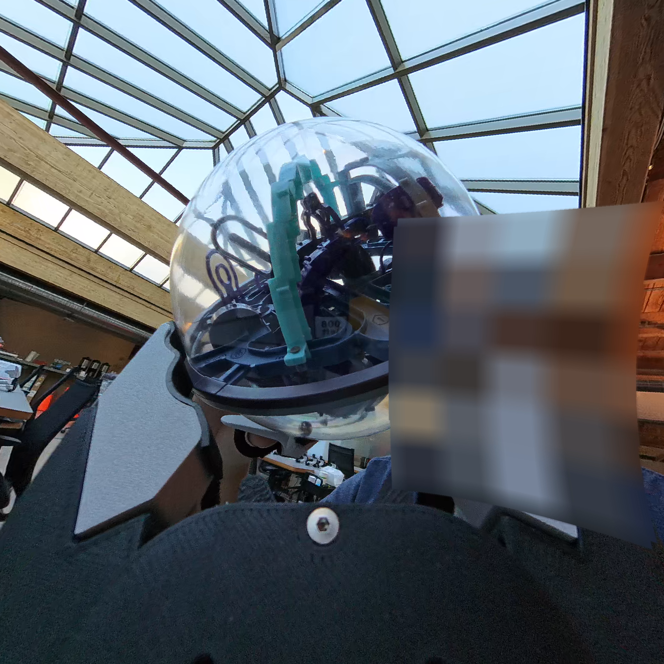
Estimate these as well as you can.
- range to the maze ball @ (287, 273) (cm): 9
- 3D dist the maze ball @ (287, 273) to the small steel ball @ (306, 426) (cm): 5
- the small steel ball @ (306, 426) depth (cm): 10
- pixel (123, 398) to pixel (196, 15) dist (cm): 573
- line length pixel (200, 85) to pixel (338, 312) (cm): 652
